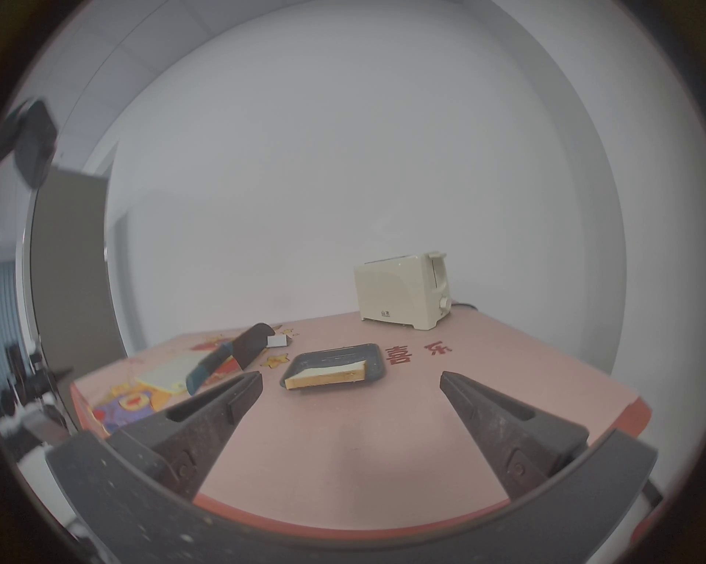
depth at the point at [347, 188] = 24.1 inches
distance camera to the point at [431, 346] = 12.0 inches
the point at [196, 299] compared to the point at [373, 353], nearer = the point at [373, 353]
range to the point at [319, 158] = 23.9 inches
the point at [347, 188] to the point at [389, 141] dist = 9.5 inches
depth at the point at [509, 245] = 22.7 inches
the point at [389, 141] range from camera = 23.0 inches
